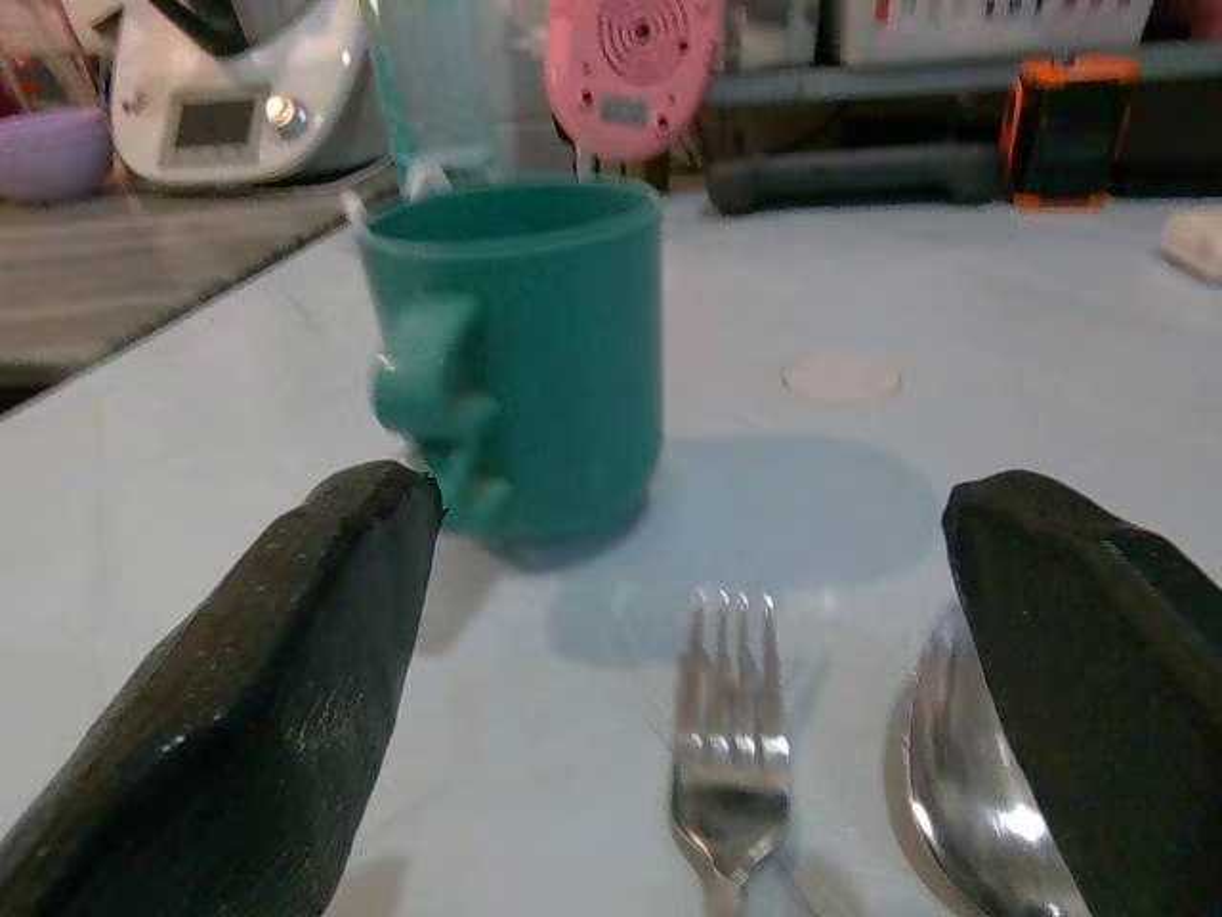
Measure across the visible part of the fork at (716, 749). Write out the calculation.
True span ≈ 2.3 cm
Opposite edges: (673, 748), (789, 753)
Span in the image = √((789 − 673)² + (753 − 748)²) = 116 px
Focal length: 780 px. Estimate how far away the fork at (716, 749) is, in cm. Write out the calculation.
Depth = focal length × true span ÷ span in the image = 780 × 2.3 ÷ 116 = 15.5 cm
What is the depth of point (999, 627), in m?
0.088
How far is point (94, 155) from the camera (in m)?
0.794
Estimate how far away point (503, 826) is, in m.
0.146
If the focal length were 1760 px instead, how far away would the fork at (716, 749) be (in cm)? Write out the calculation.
Depth = focal length × true span ÷ span in the image = 1760 × 2.3 ÷ 116 = 34.9 cm
